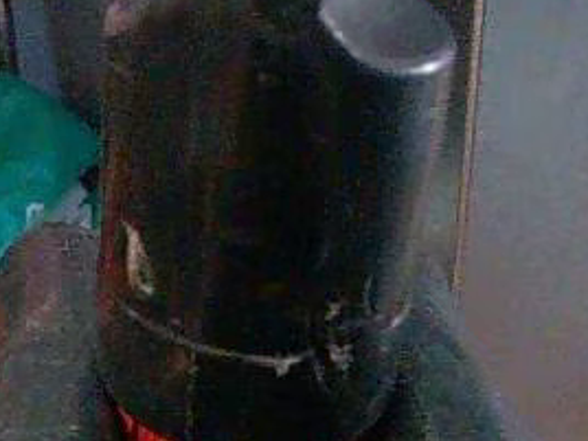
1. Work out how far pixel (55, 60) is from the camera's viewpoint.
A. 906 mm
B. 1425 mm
A. 906 mm
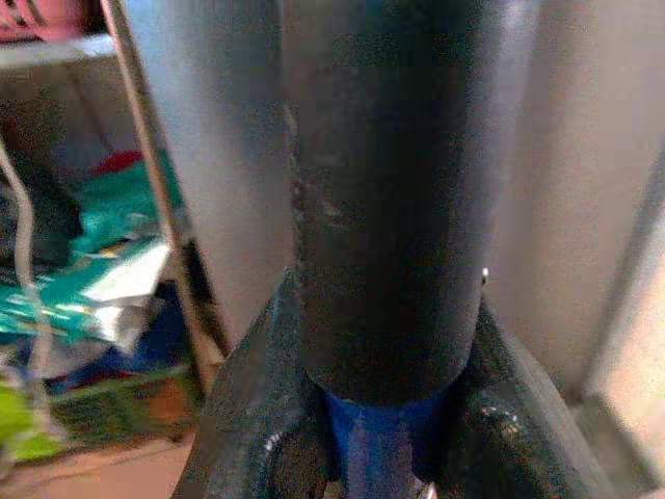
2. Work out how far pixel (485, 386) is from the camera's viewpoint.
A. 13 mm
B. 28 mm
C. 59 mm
C. 59 mm
